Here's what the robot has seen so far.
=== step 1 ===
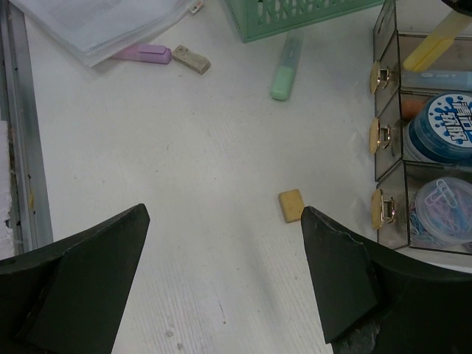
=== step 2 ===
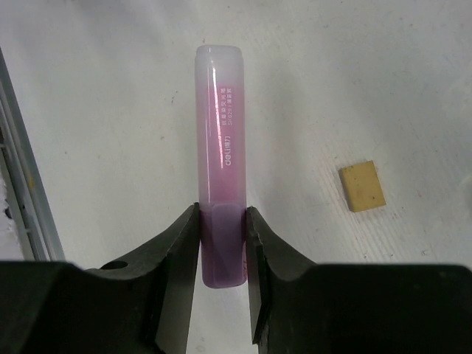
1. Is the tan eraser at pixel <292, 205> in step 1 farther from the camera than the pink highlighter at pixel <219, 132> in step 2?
Yes
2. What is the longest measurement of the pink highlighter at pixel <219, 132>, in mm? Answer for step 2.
113 mm
